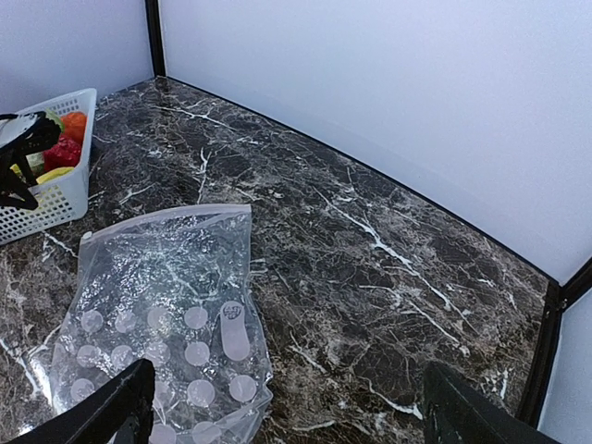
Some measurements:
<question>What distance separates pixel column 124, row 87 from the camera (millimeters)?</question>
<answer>Roughly 837 millimeters</answer>
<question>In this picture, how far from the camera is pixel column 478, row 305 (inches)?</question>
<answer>Roughly 14.4 inches</answer>
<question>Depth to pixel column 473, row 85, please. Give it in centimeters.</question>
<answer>Roughly 38.3 centimeters</answer>
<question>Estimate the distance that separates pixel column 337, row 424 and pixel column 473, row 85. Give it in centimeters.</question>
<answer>Roughly 47.4 centimeters</answer>
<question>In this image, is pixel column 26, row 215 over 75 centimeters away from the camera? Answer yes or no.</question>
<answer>No</answer>
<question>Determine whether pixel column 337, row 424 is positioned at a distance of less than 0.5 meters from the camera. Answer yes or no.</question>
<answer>Yes</answer>
